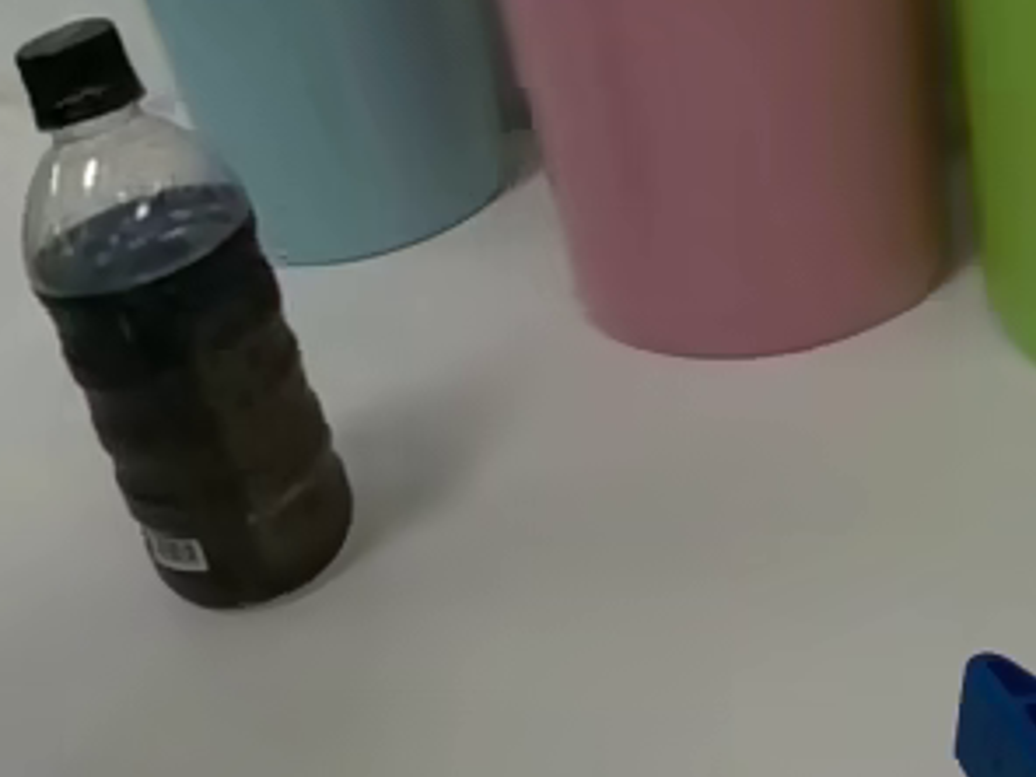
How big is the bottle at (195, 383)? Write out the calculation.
Physical size ≈ 18.3 cm
Edge pixels: (55, 33), (280, 595)
Size in pixels = √((280 − 55)² + (595 − 33)²) = 605 px
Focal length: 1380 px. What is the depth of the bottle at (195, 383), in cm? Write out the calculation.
Depth = focal length × physical size / size in pixels = 1380 × 18.3 / 605 = 41.7 cm
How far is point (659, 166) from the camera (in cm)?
46.2
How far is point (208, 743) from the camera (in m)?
0.39
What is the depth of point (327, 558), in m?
0.44
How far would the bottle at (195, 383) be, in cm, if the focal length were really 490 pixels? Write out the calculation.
Depth = focal length × physical size / size in pixels = 490 × 18.3 / 605 = 14.8 cm
